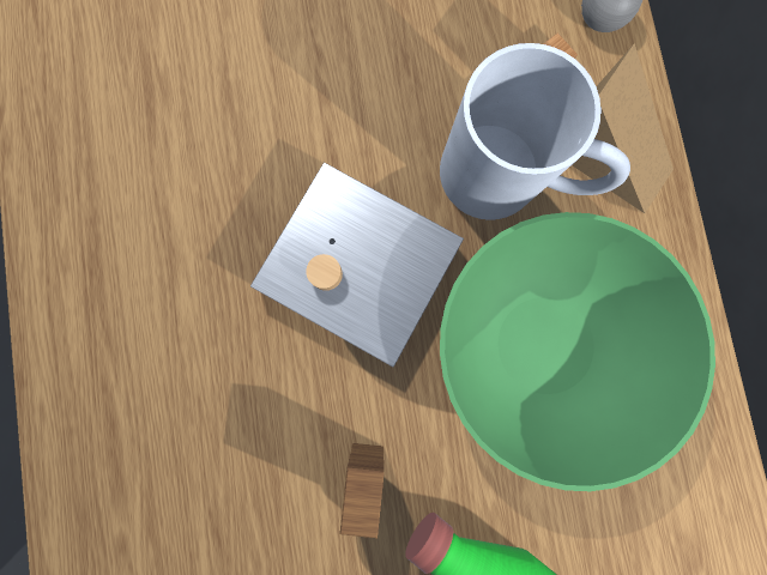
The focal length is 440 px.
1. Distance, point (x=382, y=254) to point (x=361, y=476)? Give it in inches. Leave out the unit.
5
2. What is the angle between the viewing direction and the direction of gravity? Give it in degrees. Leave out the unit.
6
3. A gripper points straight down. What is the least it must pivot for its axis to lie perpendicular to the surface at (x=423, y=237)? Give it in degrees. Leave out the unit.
0
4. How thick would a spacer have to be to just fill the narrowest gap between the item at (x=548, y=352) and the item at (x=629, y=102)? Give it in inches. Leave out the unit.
2
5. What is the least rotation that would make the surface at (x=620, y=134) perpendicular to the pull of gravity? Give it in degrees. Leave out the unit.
42
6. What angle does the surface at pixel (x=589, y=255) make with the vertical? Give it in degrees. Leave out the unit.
36
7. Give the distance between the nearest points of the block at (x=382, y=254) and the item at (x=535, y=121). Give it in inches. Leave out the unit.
1
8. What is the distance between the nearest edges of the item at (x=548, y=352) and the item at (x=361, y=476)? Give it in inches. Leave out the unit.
2
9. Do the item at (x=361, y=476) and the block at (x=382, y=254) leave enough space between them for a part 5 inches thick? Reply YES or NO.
NO
